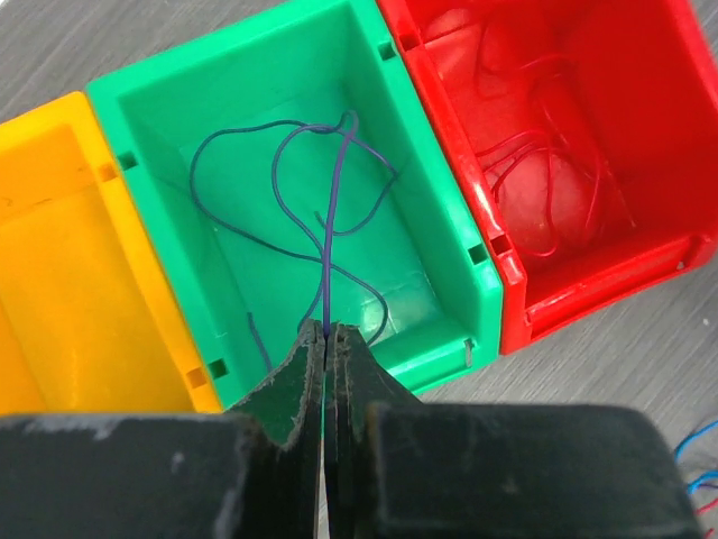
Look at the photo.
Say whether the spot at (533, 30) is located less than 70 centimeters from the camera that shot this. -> Yes.
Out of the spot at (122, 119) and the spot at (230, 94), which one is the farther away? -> The spot at (230, 94).
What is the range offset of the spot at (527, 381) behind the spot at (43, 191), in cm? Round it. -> 4 centimeters.
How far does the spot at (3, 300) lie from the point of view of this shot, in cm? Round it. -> 25 centimeters.
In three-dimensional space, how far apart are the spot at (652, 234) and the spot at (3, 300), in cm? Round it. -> 35 centimeters.
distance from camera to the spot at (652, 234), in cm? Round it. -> 26 centimeters.
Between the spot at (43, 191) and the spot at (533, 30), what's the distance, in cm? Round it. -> 28 centimeters.
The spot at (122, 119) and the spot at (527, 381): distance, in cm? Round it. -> 24 centimeters.
